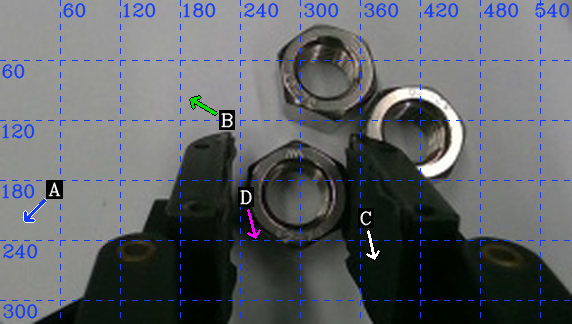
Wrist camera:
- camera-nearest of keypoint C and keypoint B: keypoint C
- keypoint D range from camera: 112 mm
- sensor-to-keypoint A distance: 109 mm
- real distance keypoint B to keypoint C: 61 mm
